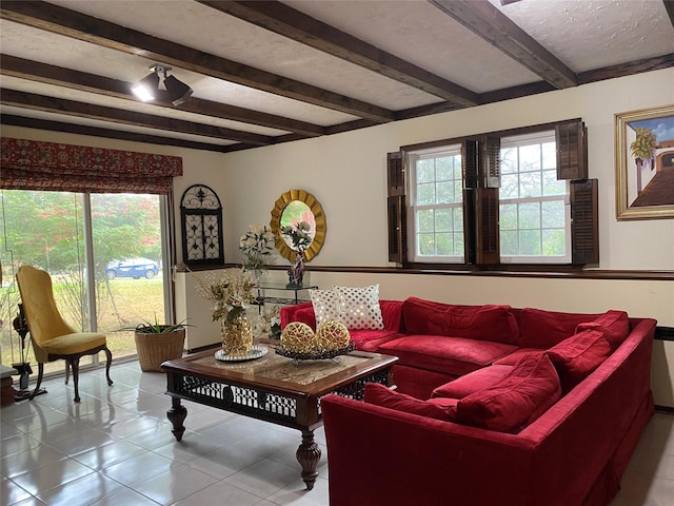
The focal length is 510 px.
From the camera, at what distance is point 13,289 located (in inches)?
186

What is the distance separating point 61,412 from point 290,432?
1855 millimetres

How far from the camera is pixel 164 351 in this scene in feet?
16.1

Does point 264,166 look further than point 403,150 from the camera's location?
Yes

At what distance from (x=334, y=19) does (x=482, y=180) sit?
83.8 inches

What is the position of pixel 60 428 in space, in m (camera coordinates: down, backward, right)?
(1.22, -3.57, -1.93)

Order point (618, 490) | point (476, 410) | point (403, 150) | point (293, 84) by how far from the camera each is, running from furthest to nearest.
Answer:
point (403, 150) → point (293, 84) → point (618, 490) → point (476, 410)

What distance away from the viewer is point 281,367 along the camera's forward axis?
10.2 feet

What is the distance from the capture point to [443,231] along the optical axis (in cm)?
473

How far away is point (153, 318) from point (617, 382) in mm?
4769

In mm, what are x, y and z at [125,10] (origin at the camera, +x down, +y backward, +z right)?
(-1222, -2574, -1063)

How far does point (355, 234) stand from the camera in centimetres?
530

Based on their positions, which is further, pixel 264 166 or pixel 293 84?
pixel 264 166

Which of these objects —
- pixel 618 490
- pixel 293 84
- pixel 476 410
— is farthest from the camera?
pixel 293 84

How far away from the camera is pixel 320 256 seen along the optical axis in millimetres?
5641

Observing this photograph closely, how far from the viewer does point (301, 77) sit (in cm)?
379

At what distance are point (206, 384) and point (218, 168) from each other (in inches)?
150

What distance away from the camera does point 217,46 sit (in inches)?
122

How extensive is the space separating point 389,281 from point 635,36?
274 cm

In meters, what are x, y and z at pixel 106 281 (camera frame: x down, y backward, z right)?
(0.30, -5.35, -2.41)

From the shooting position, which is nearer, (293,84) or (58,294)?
(293,84)

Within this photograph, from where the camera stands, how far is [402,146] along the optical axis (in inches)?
191

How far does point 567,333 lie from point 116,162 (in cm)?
447
